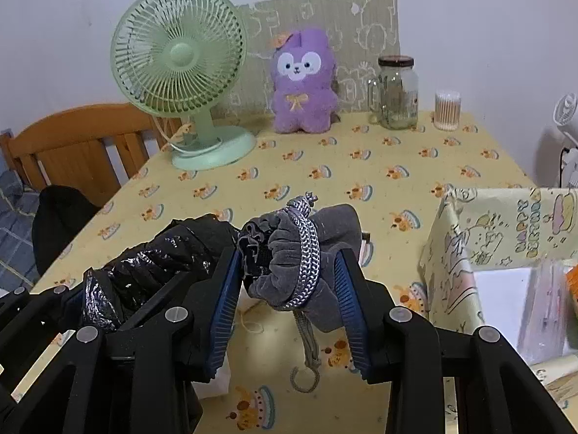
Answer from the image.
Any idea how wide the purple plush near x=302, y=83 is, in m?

Around 0.121 meters across.

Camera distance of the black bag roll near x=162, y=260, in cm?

13.3 centimeters from the camera.

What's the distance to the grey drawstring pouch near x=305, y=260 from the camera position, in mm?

The camera is 104 millimeters from the grey drawstring pouch near x=305, y=260.

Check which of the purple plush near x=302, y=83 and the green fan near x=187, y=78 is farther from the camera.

The purple plush is farther.

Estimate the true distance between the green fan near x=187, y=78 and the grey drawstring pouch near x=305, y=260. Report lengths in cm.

~39.4 centimeters

